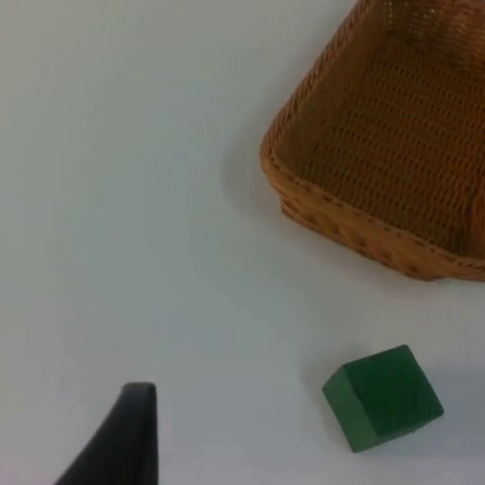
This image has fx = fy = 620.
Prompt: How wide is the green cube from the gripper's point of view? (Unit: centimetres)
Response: 7

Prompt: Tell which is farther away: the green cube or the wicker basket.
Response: wicker basket

